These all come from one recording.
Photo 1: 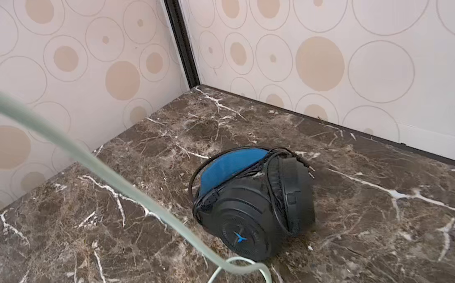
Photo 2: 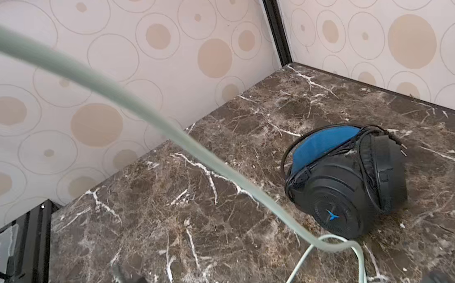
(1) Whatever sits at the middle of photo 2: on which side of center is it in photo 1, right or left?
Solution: Left.
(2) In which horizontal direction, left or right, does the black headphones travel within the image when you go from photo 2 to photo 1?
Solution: Left.
